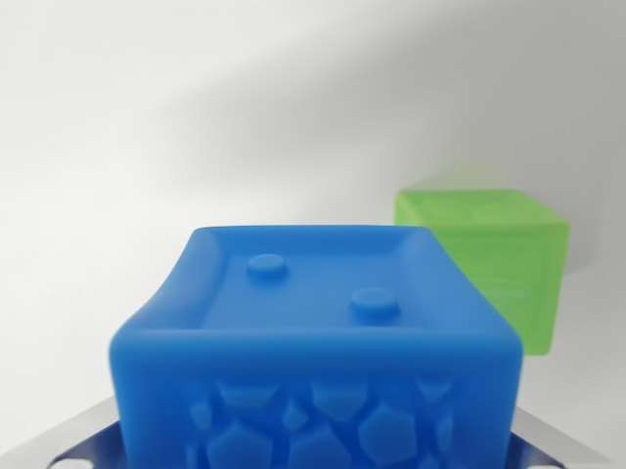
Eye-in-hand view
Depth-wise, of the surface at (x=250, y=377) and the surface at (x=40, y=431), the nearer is the surface at (x=250, y=377).
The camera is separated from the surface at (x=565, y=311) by 0.241 metres.
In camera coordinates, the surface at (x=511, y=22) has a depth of 0.203 metres.
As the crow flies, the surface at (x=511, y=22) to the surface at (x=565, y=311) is 0.135 metres.
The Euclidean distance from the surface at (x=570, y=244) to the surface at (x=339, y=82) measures 0.129 metres.
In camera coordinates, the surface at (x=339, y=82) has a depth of 0.210 metres.
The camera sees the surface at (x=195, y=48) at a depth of 0.207 metres.
